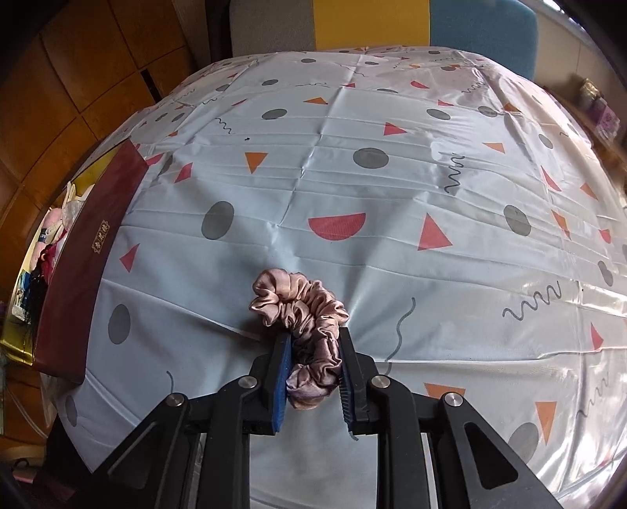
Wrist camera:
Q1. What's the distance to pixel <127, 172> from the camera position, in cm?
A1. The camera is 19.8cm from pixel <127, 172>.

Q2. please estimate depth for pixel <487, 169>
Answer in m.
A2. I'd say 0.167m.

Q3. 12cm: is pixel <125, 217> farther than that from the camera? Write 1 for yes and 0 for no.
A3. 1

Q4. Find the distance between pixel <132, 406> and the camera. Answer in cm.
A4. Approximately 11.0cm.

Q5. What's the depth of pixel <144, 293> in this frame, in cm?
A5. That's 14.9cm.

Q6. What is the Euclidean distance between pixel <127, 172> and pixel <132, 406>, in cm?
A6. Close to 24.2cm.

